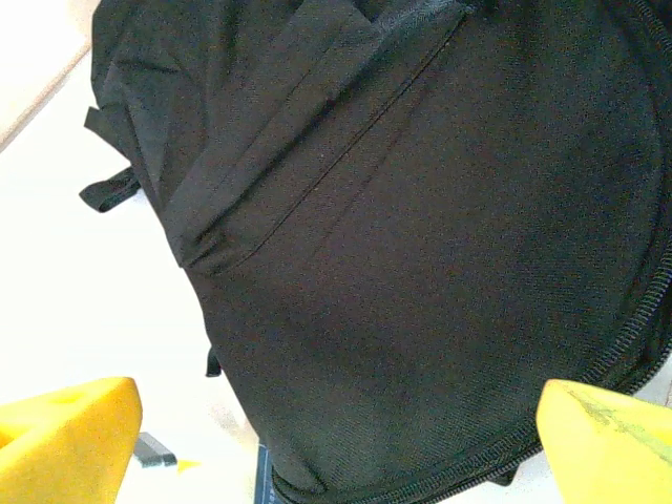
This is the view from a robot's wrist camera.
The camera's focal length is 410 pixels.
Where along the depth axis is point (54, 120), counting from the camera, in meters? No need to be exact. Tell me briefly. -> Point (54, 120) is at a depth of 0.53 m.
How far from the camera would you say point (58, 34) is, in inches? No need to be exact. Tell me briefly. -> Point (58, 34) appears at a camera distance of 19 in.
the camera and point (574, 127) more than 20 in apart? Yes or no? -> no
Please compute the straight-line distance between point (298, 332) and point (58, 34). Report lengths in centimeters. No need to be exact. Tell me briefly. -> The direct distance between point (298, 332) and point (58, 34) works out to 49 cm.
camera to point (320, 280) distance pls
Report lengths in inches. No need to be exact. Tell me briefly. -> The distance from the camera to point (320, 280) is 9 in.
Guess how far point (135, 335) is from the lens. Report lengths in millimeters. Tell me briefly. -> The range from the camera to point (135, 335) is 410 mm.
